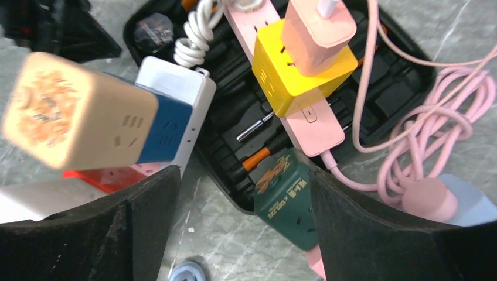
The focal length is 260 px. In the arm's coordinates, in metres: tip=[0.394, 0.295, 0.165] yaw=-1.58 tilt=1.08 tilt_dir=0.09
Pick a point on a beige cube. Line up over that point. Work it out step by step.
Beige cube: pixel (76, 120)
Where the gripper would land: (263, 178)
Offset right in the picture: about -0.083 m
Offset up in the picture: about 0.024 m
Picture right, in the arm's axes = (cos(yaw), sin(yaw)) = (cos(-1.58), sin(-1.58)) = (-0.009, -1.000)
Picture up, in the arm's axes = (-sin(yaw), cos(yaw)) = (1.000, -0.009)
Move = offset right * picture right + offset up * picture up = -0.083 * (-0.009, -1.000) + 0.024 * (1.000, -0.009) = (0.025, 0.083) m
Target = tip + move = (0.394, 0.295) + (0.025, 0.083) = (0.419, 0.378) m
Length of the move = sqrt(0.025^2 + 0.083^2) = 0.087 m
Lined up to begin with (within 0.02 m)? 0.087 >= 0.02, so no
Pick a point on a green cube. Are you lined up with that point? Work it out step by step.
Green cube: pixel (287, 199)
Where the gripper would land: (263, 178)
Offset right in the picture: about 0.023 m
Offset up in the picture: about -0.018 m
Picture right, in the arm's axes = (cos(yaw), sin(yaw)) = (cos(-1.58), sin(-1.58)) = (-0.009, -1.000)
Picture up, in the arm's axes = (-sin(yaw), cos(yaw)) = (1.000, -0.009)
Move = offset right * picture right + offset up * picture up = 0.023 * (-0.009, -1.000) + (-0.018) * (1.000, -0.009) = (-0.018, -0.023) m
Target = tip + move = (0.394, 0.295) + (-0.018, -0.023) = (0.376, 0.272) m
Length of the move = sqrt((-0.018)^2 + (-0.023)^2) = 0.029 m
Lined up (within 0.02 m)? 0.029 >= 0.02, so no
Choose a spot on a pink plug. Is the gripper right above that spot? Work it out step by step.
Pink plug: pixel (316, 29)
Where the gripper would land: (263, 178)
Offset right in the picture: about 0.045 m
Offset up in the picture: about 0.079 m
Picture right, in the arm's axes = (cos(yaw), sin(yaw)) = (cos(-1.58), sin(-1.58)) = (-0.009, -1.000)
Picture up, in the arm's axes = (-sin(yaw), cos(yaw)) = (1.000, -0.009)
Move = offset right * picture right + offset up * picture up = 0.045 * (-0.009, -1.000) + 0.079 * (1.000, -0.009) = (0.079, -0.046) m
Target = tip + move = (0.394, 0.295) + (0.079, -0.046) = (0.473, 0.249) m
Length of the move = sqrt(0.079^2 + (-0.046)^2) = 0.091 m
Lined up (within 0.02 m)? 0.091 >= 0.02, so no
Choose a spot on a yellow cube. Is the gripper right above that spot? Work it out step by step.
Yellow cube: pixel (302, 73)
Where the gripper would land: (263, 178)
Offset right in the picture: about 0.037 m
Offset up in the picture: about 0.071 m
Picture right, in the arm's axes = (cos(yaw), sin(yaw)) = (cos(-1.58), sin(-1.58)) = (-0.009, -1.000)
Picture up, in the arm's axes = (-sin(yaw), cos(yaw)) = (1.000, -0.009)
Move = offset right * picture right + offset up * picture up = 0.037 * (-0.009, -1.000) + 0.071 * (1.000, -0.009) = (0.071, -0.038) m
Target = tip + move = (0.394, 0.295) + (0.071, -0.038) = (0.465, 0.257) m
Length of the move = sqrt(0.071^2 + (-0.038)^2) = 0.081 m
Lined up (within 0.02 m)? 0.081 >= 0.02, so no
